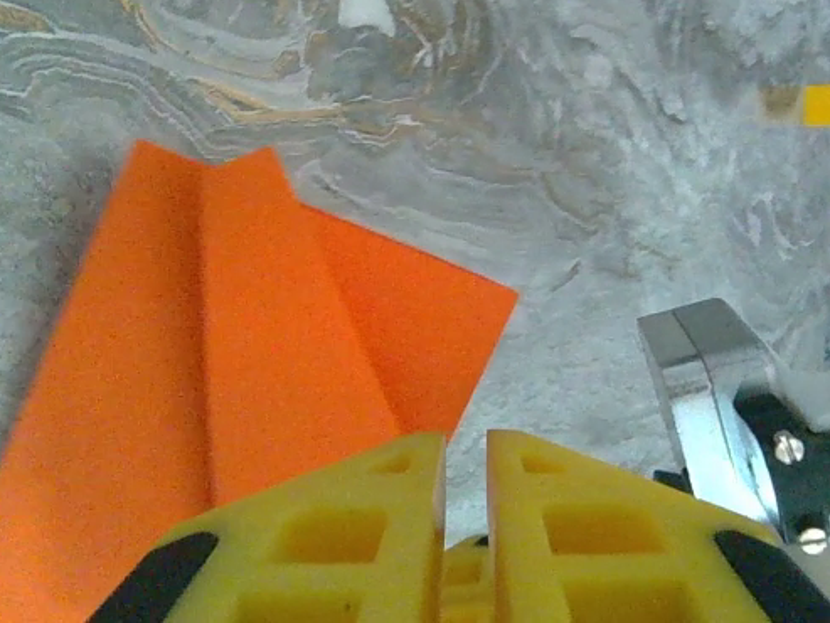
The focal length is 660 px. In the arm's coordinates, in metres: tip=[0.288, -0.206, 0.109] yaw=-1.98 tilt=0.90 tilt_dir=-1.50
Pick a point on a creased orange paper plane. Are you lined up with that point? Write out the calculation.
Creased orange paper plane: pixel (246, 340)
Where the gripper would land if lowered vertically: (221, 369)
Gap right in the picture ~ 0.004 m
Gap up in the picture ~ 0.005 m
Picture right, in the arm's axes = (cos(yaw), sin(yaw)) = (cos(-1.98), sin(-1.98)) = (-0.398, -0.917)
Picture up, in the arm's axes = (-sin(yaw), cos(yaw)) = (0.917, -0.398)
Move = gap right * picture right + gap up * picture up = 0.004 * (-0.398, -0.917) + 0.005 * (0.917, -0.398) = (0.003, -0.006) m
Goal = tip + move = (0.288, -0.206) + (0.003, -0.006) = (0.291, -0.212) m
Length of the move = sqrt(0.003**2 + (-0.006)**2) = 0.007 m
Lined up (within 0.02 m)? 0.007 < 0.02, so yes
